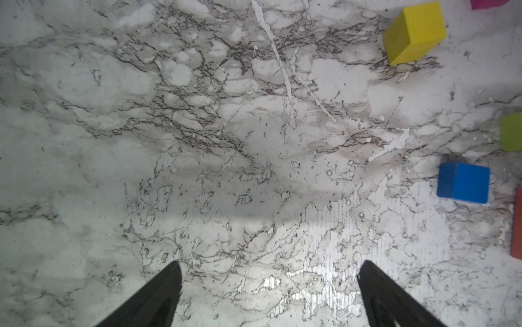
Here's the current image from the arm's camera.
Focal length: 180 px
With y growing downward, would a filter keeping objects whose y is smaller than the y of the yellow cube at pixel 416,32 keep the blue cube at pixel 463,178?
No.
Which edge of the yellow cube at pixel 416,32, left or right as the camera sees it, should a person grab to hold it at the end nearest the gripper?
Left.
